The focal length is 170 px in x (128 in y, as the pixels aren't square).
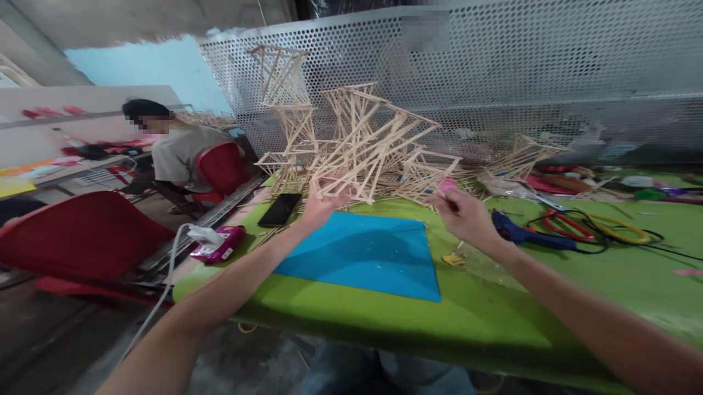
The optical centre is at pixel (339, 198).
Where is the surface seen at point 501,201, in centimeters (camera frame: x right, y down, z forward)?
(44.2, 1.1, 47.1)

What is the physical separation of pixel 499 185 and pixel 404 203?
0.314 meters

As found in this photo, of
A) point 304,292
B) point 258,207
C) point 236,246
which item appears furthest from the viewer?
point 258,207

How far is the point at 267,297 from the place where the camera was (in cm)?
28.8

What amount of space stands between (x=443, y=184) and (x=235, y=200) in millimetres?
706

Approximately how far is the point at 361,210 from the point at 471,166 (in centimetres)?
50.3

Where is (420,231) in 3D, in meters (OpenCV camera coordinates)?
(0.184, 0.102, 0.391)

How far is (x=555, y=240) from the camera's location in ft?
1.101

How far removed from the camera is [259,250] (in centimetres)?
28.8

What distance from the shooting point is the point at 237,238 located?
0.398 meters

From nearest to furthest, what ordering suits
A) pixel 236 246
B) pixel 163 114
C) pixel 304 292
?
pixel 304 292
pixel 236 246
pixel 163 114

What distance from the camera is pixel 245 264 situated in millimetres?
274

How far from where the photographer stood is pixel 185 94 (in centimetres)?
176.0

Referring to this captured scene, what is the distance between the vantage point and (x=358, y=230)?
403mm

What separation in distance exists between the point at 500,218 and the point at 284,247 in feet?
1.541

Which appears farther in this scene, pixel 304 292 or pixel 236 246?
pixel 236 246

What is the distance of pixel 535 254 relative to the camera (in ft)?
1.089

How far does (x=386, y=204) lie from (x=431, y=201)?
18.5cm

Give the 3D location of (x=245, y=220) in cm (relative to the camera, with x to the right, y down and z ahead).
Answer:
(-25.5, 8.2, 46.8)

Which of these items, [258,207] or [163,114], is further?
[163,114]

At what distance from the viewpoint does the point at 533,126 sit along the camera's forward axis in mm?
633

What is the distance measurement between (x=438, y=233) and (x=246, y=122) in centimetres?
75.3

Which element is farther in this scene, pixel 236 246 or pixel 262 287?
pixel 236 246
